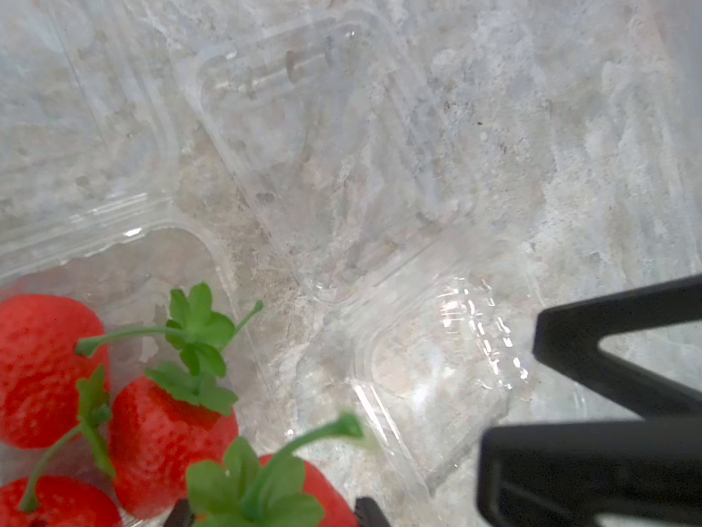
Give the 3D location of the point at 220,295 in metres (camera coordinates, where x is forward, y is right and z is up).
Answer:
(0.139, -0.051, -0.012)

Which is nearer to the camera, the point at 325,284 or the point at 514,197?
the point at 325,284

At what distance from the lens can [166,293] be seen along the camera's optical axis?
0.128 meters

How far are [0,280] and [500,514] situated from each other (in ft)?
0.469

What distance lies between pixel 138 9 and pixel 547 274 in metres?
0.241

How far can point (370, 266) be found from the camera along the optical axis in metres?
0.179

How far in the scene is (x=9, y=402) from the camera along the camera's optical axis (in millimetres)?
77

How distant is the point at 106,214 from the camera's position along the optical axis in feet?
0.394

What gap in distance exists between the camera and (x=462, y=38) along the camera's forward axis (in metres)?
0.233

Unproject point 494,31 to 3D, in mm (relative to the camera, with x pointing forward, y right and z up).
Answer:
(250, 78, 123)

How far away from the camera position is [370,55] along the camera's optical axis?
196 millimetres

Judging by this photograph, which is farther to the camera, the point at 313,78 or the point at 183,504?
the point at 313,78

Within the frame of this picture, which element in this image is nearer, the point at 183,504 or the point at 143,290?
the point at 183,504

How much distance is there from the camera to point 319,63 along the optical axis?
0.588ft

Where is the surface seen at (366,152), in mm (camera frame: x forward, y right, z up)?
(187, 5, 48)

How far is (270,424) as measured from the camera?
0.142 metres

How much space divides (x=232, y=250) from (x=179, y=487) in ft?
0.265

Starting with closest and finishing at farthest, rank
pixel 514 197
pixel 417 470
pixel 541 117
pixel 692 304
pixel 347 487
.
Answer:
pixel 692 304
pixel 347 487
pixel 417 470
pixel 514 197
pixel 541 117

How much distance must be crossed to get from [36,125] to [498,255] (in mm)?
219

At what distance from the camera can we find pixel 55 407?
0.270ft

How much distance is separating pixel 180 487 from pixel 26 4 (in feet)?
0.511

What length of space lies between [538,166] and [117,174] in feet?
0.763

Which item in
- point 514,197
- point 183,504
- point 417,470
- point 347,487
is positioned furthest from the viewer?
point 514,197
